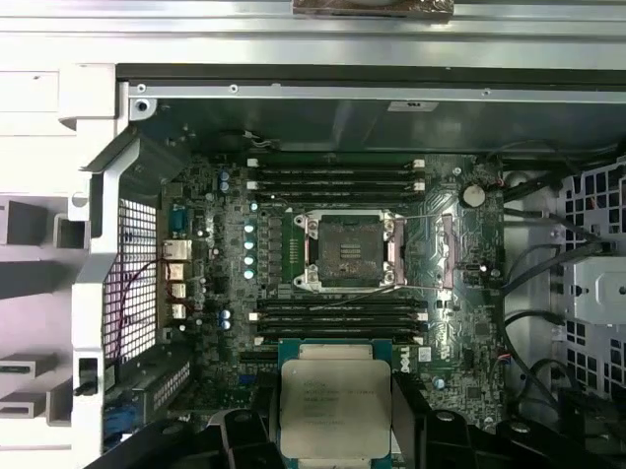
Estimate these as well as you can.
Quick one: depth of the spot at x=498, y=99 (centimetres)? 21.6 centimetres
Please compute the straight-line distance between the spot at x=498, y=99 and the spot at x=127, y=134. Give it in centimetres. 20.7 centimetres
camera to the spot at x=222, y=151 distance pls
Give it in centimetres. 35.8 centimetres
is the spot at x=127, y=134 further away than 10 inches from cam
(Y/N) N
